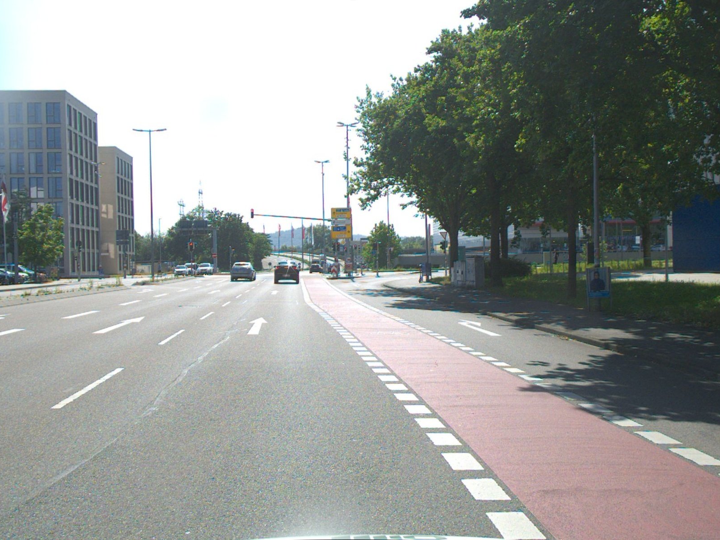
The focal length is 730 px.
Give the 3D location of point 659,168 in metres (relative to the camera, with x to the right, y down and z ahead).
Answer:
(6.90, -2.23, 16.87)

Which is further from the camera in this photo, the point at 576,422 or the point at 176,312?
the point at 176,312

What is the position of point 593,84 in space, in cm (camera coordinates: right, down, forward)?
(407, -308, 1271)

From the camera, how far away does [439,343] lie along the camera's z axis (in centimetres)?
1429

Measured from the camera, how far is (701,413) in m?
7.75

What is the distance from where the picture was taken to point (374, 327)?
1757 centimetres

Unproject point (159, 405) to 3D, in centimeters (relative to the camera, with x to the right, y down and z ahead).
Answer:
(-215, 139, 780)

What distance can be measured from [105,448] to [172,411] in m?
1.43

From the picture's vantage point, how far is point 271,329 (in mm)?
16947

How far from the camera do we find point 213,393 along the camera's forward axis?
27.8 feet

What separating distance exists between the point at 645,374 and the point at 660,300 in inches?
546

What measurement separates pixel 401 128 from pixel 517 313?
1370 cm

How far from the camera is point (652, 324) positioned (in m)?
16.9

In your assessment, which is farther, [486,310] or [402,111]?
[402,111]

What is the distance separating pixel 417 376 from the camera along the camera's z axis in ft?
32.7

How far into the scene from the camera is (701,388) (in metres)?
9.27

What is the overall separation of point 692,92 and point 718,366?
34.5 ft

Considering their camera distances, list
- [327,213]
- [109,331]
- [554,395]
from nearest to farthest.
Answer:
[554,395] < [109,331] < [327,213]

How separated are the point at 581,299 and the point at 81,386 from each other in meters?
19.4

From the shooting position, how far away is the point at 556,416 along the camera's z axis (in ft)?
24.6

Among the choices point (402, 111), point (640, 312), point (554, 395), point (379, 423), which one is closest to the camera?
point (379, 423)

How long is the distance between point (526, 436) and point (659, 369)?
540 cm

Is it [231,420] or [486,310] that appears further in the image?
[486,310]
